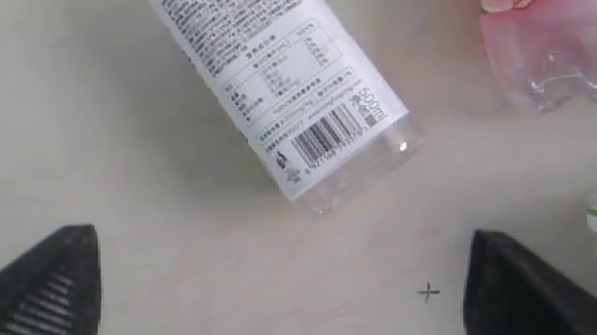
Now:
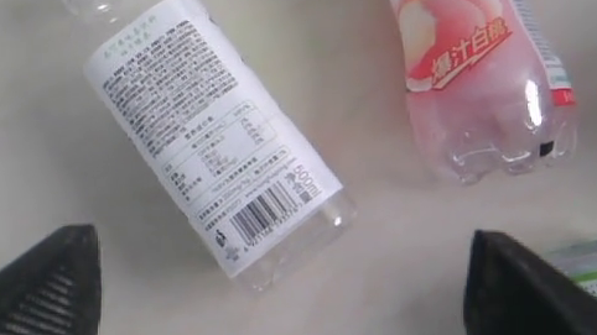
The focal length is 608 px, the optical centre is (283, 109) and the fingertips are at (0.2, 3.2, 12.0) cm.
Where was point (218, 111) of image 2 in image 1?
[281, 30]
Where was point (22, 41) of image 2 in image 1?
out of view
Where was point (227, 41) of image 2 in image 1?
out of view
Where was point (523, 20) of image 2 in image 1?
out of view
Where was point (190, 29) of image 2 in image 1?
out of view
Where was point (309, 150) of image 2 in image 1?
[374, 73]
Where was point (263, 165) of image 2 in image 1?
[327, 86]
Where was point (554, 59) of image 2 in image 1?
out of view
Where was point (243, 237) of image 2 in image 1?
[305, 160]
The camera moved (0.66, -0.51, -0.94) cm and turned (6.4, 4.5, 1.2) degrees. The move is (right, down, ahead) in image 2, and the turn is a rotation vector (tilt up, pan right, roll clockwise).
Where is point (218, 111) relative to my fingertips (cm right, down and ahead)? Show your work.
Same point in image 1: (281, 30)
Lens distortion: small
Without the rotation = (281, 30) rotated by (-6.4, -4.5, -1.2) degrees = (232, 99)
Shift in x = 232 - 218 = 14 px
Pixels from centre = 232 - 283 = -51 px
Depth = (focal length * move right - pixels from centre * move ahead) / shift = (608 * 0.66 - (-51) * (-0.94)) / 14 = (401.28 - 47.94) / 14 = 353.34 / 14 = 25.2 cm
Right of the camera = (x - centre x) * depth / focal length = (218 - 283) * 25.2 / 608 = -2.7 cm
Down from the camera = (y - centre y) * depth / focal length = (111 - 109) * 25.2 / 608 = 0.1 cm
Offset = (right, down, depth) - fingertips = (-2.7, 0.1, 25.2) - (0.2, 3.2, 12.0) = (-2.9, -3.1, 13.2) cm
Between the fingers? no
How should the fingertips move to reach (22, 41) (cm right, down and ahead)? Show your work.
Same point in image 1: out of view, so can't triangulate
Depth by eye: about 33.0 cm
Right of the camera: about -14.0 cm
Down from the camera: about -3.7 cm
Offset = (right, down, depth) - fingertips = (-14.0, -3.7, 33.0) - (0.2, 3.2, 12.0) = (-14.2, -6.9, 21.0) cm
Between the fingers? no
